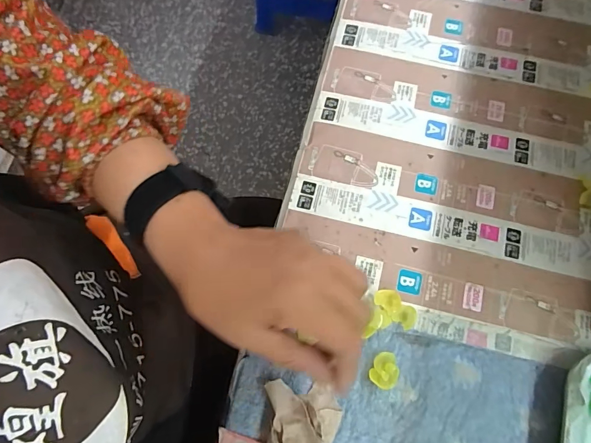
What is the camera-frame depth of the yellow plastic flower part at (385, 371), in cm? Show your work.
Edge pixels: (383, 351), (383, 390)
True size parallel to the image plane ≈ 3.1 cm
Size in the image = 390 - 351 = 39 px
Focal length ≈ 390 px
Distance = focal length · true size / size in the image = 390 · 3.1 / 39 = 31.0 cm
